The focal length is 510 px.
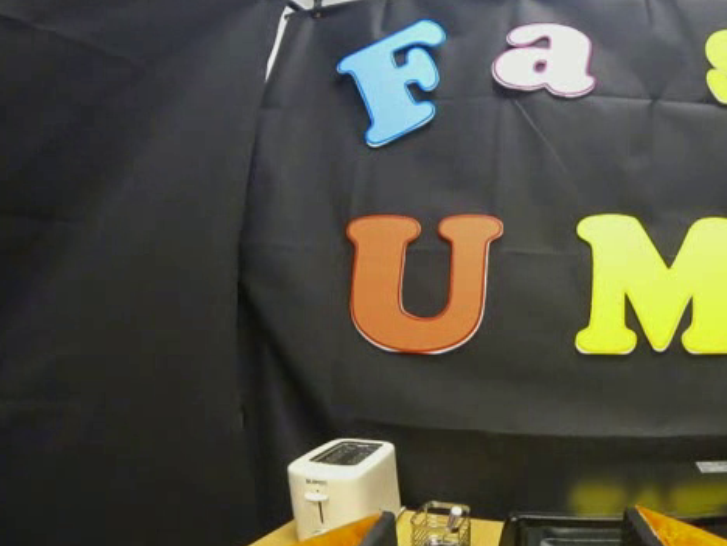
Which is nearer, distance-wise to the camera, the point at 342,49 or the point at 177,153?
the point at 177,153

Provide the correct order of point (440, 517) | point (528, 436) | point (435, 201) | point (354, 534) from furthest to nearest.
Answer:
point (435, 201) → point (528, 436) → point (440, 517) → point (354, 534)

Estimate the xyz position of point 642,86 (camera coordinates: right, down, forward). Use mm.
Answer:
(541, -457, 843)

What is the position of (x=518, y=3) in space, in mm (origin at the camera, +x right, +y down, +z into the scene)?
(310, -742, 994)

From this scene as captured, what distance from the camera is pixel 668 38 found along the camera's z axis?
834mm

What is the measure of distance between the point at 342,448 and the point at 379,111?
2.566ft

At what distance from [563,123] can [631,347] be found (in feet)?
1.697

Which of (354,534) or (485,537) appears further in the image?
(485,537)

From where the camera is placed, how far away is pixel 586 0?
36.60 inches

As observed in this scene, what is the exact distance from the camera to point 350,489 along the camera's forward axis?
611 mm

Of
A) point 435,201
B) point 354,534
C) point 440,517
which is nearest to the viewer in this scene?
point 354,534

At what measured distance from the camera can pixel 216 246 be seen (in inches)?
38.89

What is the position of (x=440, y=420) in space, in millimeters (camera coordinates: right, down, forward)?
(129, 301, 851)

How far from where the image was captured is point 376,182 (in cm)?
102.1

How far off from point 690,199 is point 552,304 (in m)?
0.354

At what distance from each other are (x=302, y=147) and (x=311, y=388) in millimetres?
573

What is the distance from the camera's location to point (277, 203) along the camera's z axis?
3.417 feet

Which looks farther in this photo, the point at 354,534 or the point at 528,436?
the point at 528,436

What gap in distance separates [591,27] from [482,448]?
104.3cm

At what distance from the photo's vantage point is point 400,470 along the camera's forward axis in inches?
33.95

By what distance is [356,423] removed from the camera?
36.16 inches

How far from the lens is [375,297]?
3.135ft

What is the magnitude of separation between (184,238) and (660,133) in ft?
3.132
